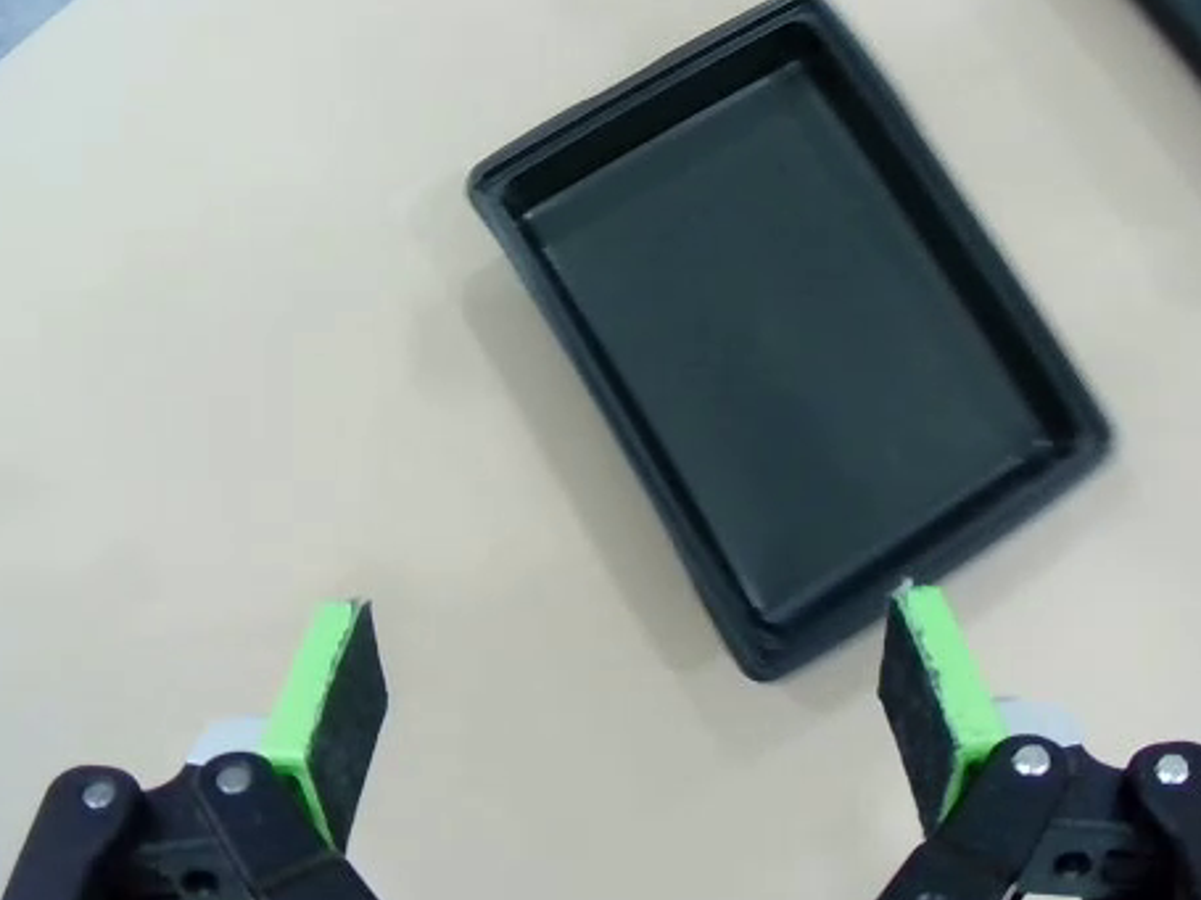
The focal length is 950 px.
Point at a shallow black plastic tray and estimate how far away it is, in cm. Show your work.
Location: (838, 397)
Edge pixels: (647, 72), (939, 573)
Span in the image = √((939 - 647)² + (573 - 72)²) = 580 px
Physical span ≈ 18.7 cm
Depth = focal length × physical span / span in the image = 950 × 18.7 / 580 = 30.6 cm
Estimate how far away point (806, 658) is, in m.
0.272
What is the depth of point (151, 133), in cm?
35.1
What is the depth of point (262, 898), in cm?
7.9
